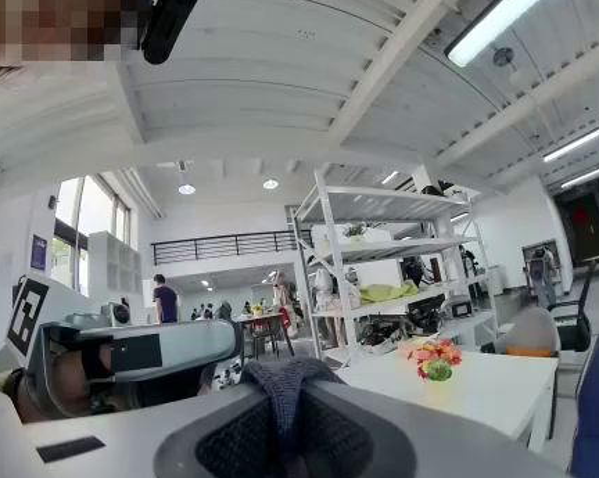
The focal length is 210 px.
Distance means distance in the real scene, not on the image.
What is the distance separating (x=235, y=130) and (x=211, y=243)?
231.61 inches

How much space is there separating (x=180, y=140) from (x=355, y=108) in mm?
1633

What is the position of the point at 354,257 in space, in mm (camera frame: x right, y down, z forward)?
(493, 155, 1852)

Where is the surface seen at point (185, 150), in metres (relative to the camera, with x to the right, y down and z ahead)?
(-1.050, -0.862, 1.785)

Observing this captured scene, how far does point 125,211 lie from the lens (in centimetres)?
550.5

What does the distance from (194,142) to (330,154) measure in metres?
1.412

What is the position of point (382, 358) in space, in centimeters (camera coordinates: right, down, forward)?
(44.9, 61.9, 95.7)

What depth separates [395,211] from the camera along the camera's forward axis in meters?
2.098

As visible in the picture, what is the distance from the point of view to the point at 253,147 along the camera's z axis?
2.011 m

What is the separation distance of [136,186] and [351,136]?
6.036 metres

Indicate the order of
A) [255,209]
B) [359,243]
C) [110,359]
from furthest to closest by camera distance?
[255,209] → [359,243] → [110,359]

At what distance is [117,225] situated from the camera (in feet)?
16.166

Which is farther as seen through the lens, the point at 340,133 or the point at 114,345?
the point at 340,133

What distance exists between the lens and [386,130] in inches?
96.02

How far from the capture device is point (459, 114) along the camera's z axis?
2109 millimetres

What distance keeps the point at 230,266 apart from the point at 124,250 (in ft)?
16.320

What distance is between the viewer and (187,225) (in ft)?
23.040

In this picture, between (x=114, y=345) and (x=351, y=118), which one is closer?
(x=114, y=345)

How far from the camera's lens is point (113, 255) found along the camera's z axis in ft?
6.363

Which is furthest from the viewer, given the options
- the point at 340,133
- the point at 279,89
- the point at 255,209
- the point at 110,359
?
the point at 255,209

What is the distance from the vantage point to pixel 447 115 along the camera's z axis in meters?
2.162

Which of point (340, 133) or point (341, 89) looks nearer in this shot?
point (341, 89)

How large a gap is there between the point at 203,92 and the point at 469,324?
313.0 cm
